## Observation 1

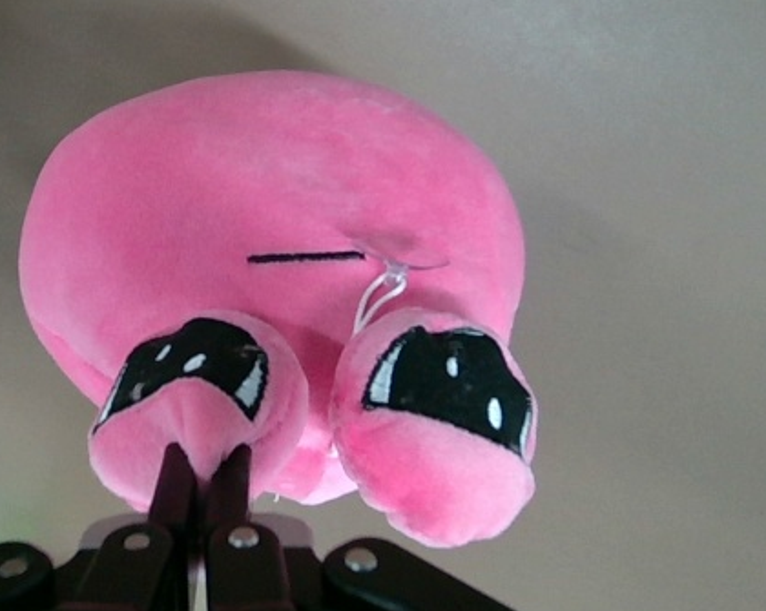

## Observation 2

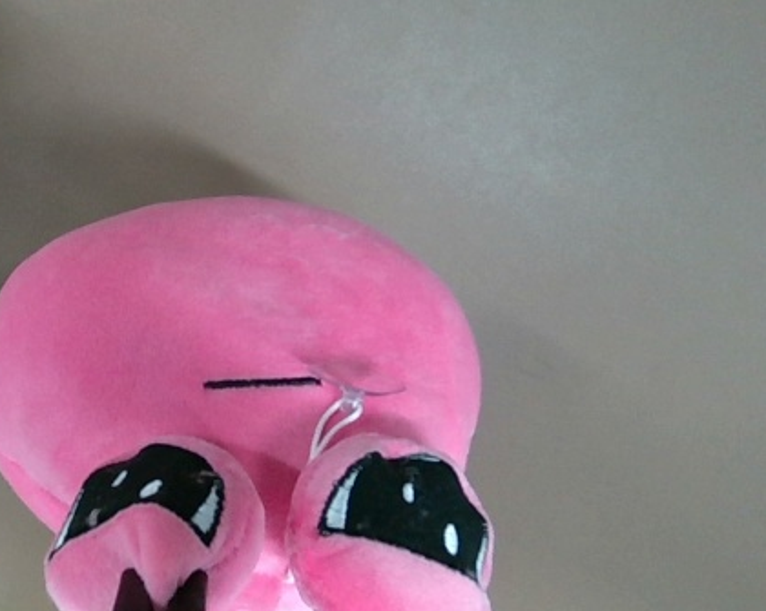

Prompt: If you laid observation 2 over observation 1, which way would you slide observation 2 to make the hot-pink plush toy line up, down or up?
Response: Up

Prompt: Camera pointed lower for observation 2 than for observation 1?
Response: No

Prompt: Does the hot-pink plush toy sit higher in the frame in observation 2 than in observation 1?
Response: No

